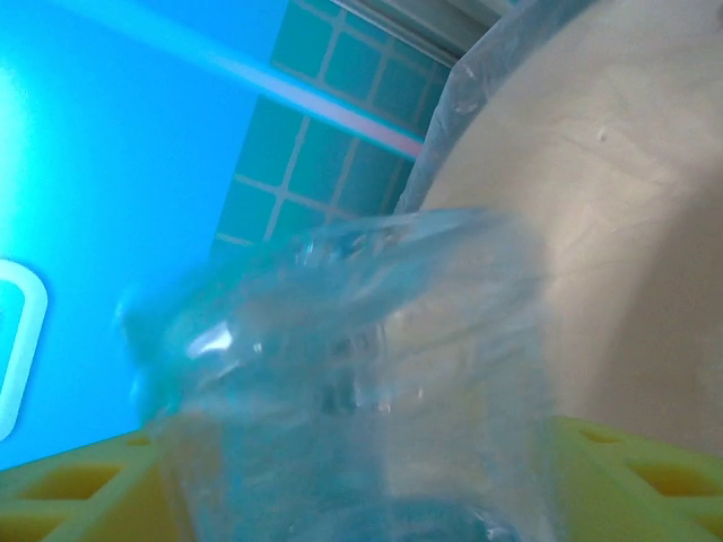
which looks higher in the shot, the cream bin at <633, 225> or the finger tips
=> The cream bin at <633, 225>.
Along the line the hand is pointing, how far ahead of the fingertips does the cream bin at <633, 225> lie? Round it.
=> 20 centimetres.
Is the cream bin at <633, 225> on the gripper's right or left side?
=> Right.
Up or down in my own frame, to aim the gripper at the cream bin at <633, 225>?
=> Down.
